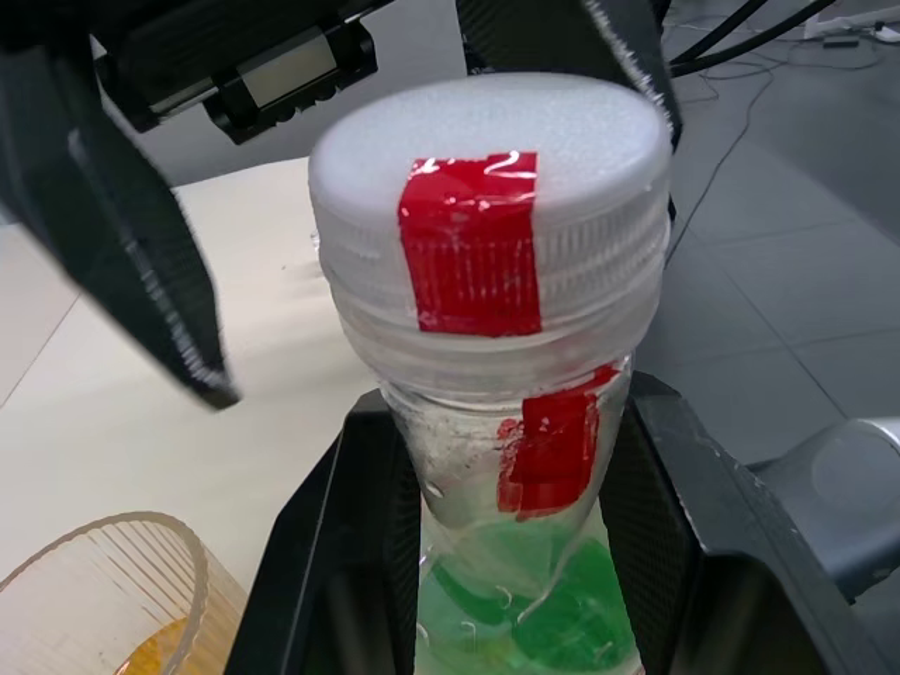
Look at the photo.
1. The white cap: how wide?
The white cap: about 3 cm.
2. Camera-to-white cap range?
Roughly 5 cm from the viewpoint.
